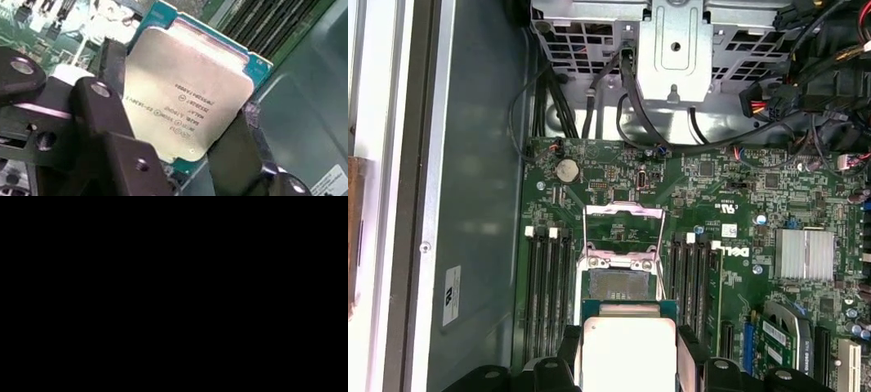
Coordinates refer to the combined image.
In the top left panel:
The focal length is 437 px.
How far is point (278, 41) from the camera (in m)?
0.275
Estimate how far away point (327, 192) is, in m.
0.202
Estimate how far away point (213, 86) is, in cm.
14.4
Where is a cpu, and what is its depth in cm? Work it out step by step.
Position in the image: (188, 97)
Edges: (125, 57), (232, 119)
Span in pixels = √((232 − 125)² + (119 − 57)²) = 124 px
True span ≈ 4.3 cm
Distance from the camera = focal length × true span / span in pixels = 437 × 4.3 / 124 = 15.2 cm
